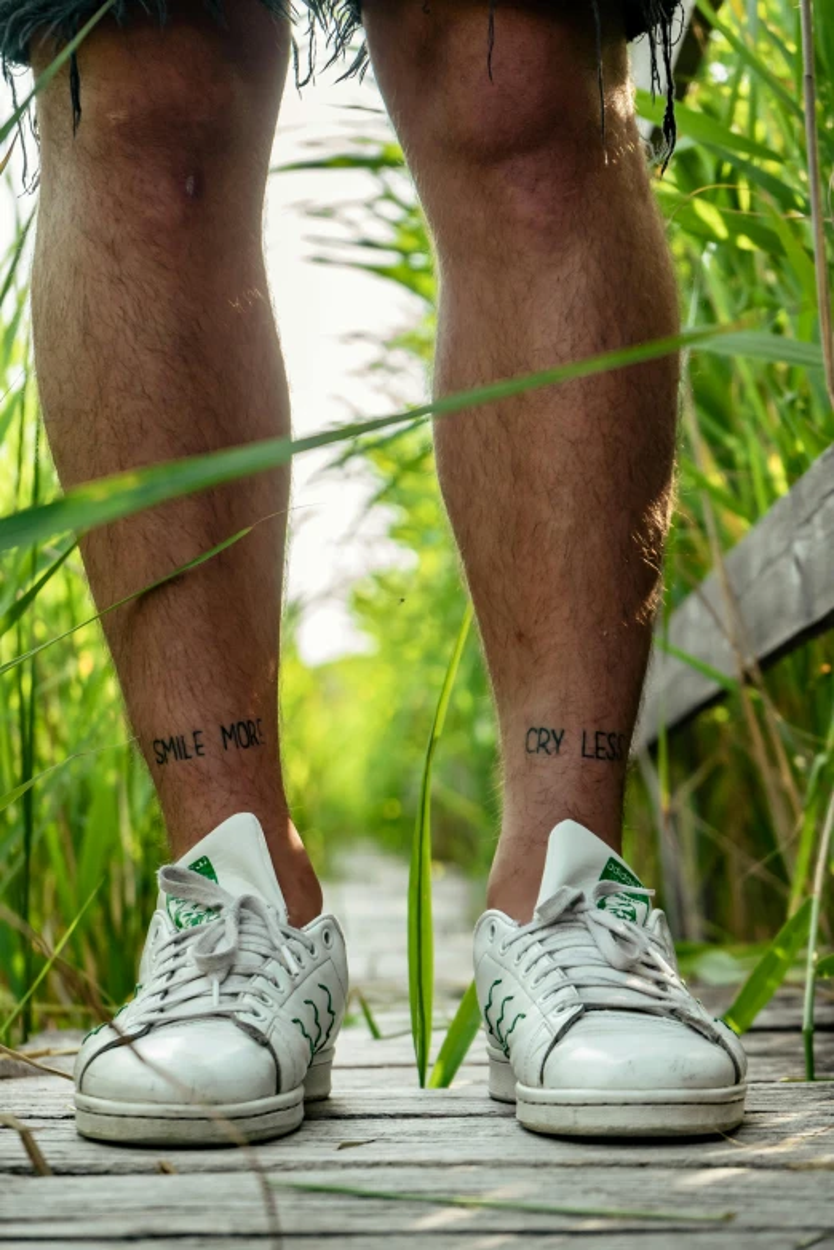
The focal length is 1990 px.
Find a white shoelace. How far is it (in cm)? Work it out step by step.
Position in the image: (599, 953)
Edges: (532, 920), (705, 1014)
Size in pixels = √((705 − 532)² + (1014 − 920)²) = 197 px
Actual size ≈ 9.9 cm
Depth = focal length × actual size ÷ size in pixels = 1990 × 9.9 ÷ 197 = 100.0 cm
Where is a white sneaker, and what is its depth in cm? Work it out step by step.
Position in the image: (219, 1008)
Edges: (162, 1142), (261, 829)
Size in pixels = √((261 − 162)² + (1142 − 829)²) = 328 px
Actual size ≈ 16.3 cm
Depth = focal length × actual size ÷ size in pixels = 1990 × 16.3 ÷ 328 = 98.9 cm
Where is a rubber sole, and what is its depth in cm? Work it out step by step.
Position in the image: (617, 1110)
Edges: (489, 1094), (742, 1116)
Size in pixels = √((742 − 489)² + (1116 − 1094)²) = 254 px
Actual size ≈ 11.8 cm
Depth = focal length × actual size ÷ size in pixels = 1990 × 11.8 ÷ 254 = 92.4 cm
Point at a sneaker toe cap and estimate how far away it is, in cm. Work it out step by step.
Position in the image: (184, 1067)
Edges: (80, 1073), (274, 1064)
Size in pixels = √((274 − 80)² + (1073 − 1064)²) = 194 px
Actual size ≈ 9.2 cm
Depth = focal length × actual size ÷ size in pixels = 1990 × 9.2 ÷ 194 = 94.4 cm
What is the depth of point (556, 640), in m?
1.06
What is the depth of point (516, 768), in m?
1.06
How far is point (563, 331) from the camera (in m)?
1.06
